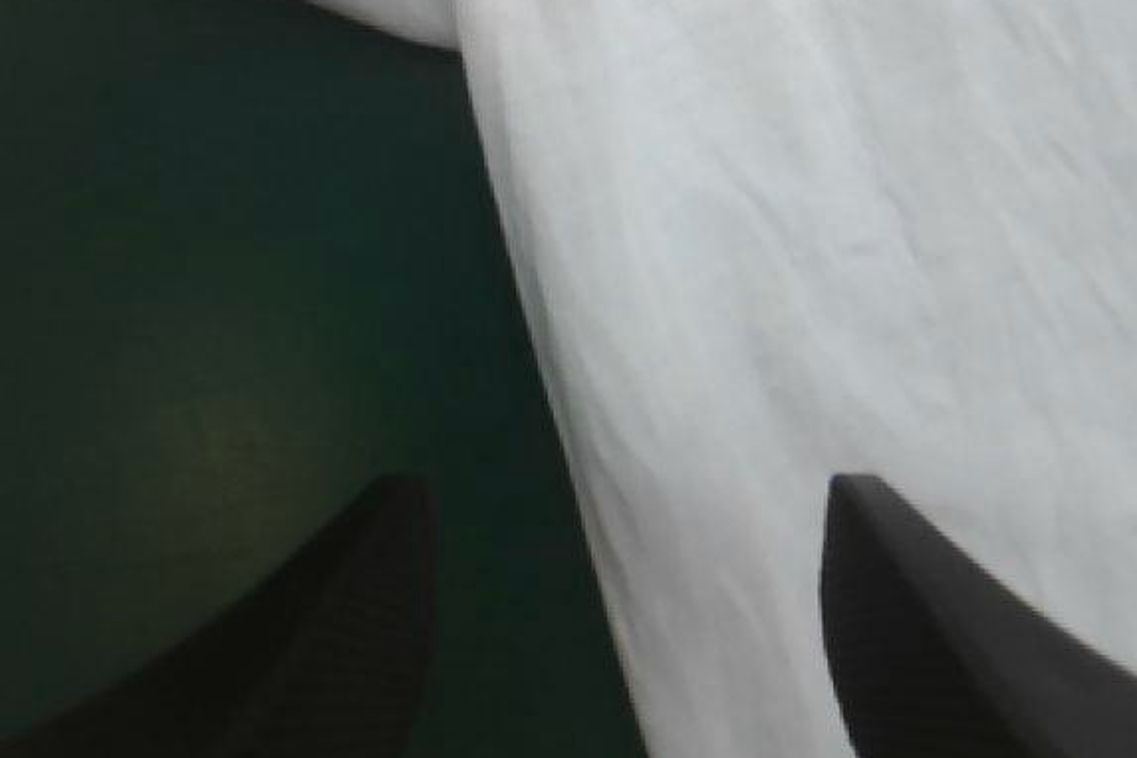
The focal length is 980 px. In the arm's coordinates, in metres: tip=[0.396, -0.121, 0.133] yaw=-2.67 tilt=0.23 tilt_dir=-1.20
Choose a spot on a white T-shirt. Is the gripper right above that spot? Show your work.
White T-shirt: at (880, 155)
Going straight down, the gripper lands at: (631, 449)
Error right in the image ≈ 0.042 m
Error up in the image ≈ 0.046 m
Image right, in the arm's axes = (cos(yaw), sin(yaw)) = (cos(-2.67), sin(-2.67)) = (-0.891, -0.454)
Image up, in the arm's axes = (-sin(yaw), cos(yaw)) = (0.454, -0.891)
Move = error right × image right + error up × image up = 0.042 × (-0.891, -0.454) + 0.046 × (0.454, -0.891) = (-0.017, -0.060) m
Goal = tip + move = (0.396, -0.121) + (-0.017, -0.060) = (0.379, -0.181) m
Distance to move = √((-0.017)² + (-0.060)²) = 0.062 m
Lined up (within 0.02 m)? 0.062 ≥ 0.02, so no
